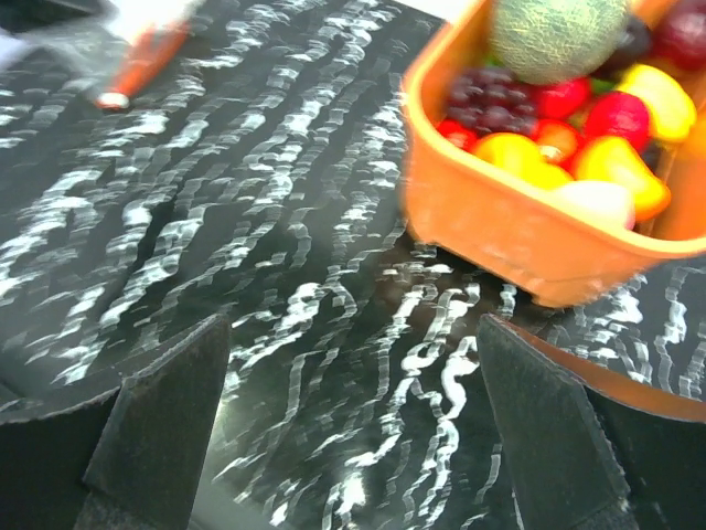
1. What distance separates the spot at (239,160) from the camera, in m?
0.529 meters
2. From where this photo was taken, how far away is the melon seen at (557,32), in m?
0.382 meters
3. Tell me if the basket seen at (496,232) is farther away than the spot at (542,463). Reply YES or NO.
YES
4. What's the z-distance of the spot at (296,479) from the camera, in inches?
14.7 inches
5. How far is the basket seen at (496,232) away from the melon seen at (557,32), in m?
0.187 meters
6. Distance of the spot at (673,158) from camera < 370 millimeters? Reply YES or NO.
NO
